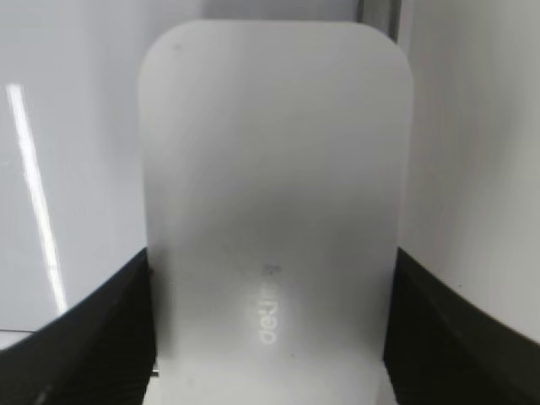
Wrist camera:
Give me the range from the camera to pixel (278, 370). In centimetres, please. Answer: 11.0 cm.
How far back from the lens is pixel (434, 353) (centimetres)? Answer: Approximately 7.8 cm.
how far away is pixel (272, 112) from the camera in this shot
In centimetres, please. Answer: It's roughly 9.0 cm from the lens.
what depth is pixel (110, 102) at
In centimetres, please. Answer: About 14.7 cm from the camera.
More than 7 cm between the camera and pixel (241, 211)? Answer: Yes.
